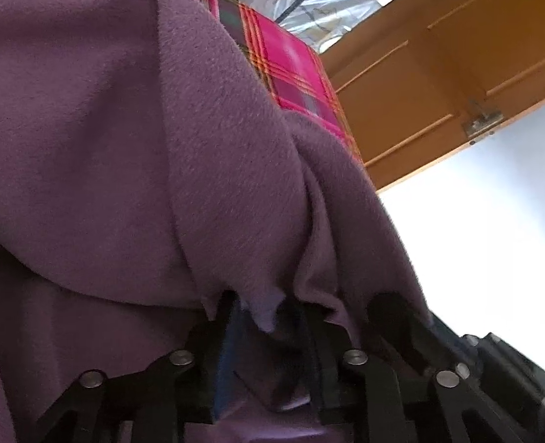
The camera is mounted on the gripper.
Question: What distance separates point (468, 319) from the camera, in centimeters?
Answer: It's roughly 111.6 centimeters from the lens.

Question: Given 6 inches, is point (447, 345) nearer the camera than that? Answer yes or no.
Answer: Yes.

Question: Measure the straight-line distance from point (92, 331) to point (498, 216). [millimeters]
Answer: Approximately 1440 millimeters.

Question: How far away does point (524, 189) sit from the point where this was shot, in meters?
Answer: 0.970 meters.

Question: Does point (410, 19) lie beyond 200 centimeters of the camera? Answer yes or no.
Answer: No.

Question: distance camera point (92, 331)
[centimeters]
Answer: Its depth is about 9.6 centimeters.

